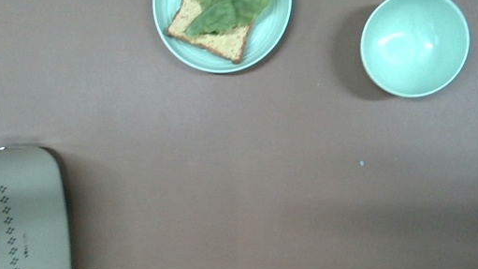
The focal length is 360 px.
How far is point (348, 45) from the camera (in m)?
0.523
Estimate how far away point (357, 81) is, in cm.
52.7
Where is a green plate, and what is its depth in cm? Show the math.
Position in the image: (268, 29)
Edge pixels: (152, 0), (291, 0)
Size in pixels = 291 - 152 = 139 px
Real size: about 19.9 cm
Depth = focal length * real size / size in pixels = 360 * 19.9 / 139 = 51.5 cm
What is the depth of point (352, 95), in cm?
53.0
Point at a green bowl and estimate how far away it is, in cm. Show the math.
Position in the image: (416, 34)
Edge pixels: (360, 43), (469, 43)
Size in pixels = 469 - 360 = 109 px
Real size: about 14.0 cm
Depth = focal length * real size / size in pixels = 360 * 14.0 / 109 = 46.2 cm
